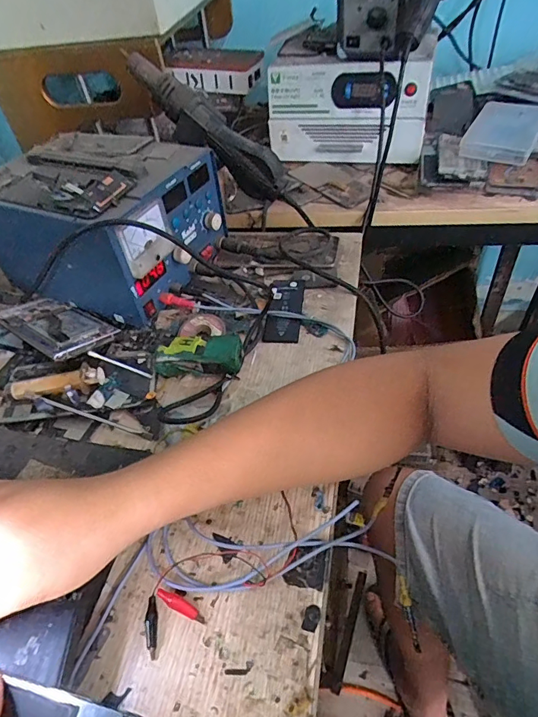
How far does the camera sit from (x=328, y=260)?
562 mm

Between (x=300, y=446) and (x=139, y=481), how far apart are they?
0.368ft

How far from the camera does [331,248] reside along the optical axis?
57.6 centimetres

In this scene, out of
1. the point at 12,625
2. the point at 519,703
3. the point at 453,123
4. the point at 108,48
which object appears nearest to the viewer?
the point at 12,625

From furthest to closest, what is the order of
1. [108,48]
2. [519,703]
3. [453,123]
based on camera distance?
1. [453,123]
2. [108,48]
3. [519,703]

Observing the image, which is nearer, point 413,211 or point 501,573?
point 501,573

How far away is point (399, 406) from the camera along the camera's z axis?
33.8cm

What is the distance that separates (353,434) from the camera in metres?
0.33

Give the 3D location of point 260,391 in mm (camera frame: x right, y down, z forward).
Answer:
(-8, 32, 435)

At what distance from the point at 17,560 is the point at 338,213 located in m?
0.59

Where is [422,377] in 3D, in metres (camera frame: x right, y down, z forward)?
(0.119, 0.014, 0.346)

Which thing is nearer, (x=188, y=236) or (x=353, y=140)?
(x=188, y=236)

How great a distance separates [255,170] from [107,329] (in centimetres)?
25.8

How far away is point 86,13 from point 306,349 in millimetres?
512

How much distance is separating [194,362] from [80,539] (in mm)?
202

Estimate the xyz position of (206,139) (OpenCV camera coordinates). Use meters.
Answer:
(-0.074, -0.259, 0.529)

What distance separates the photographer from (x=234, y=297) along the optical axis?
527mm

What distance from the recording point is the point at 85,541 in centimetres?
26.8

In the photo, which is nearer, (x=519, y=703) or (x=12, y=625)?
(x=12, y=625)

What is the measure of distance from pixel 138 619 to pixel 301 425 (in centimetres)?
17.7

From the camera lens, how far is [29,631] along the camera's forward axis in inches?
10.98

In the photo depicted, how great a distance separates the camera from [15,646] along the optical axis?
27.4 cm

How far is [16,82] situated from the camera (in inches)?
25.22
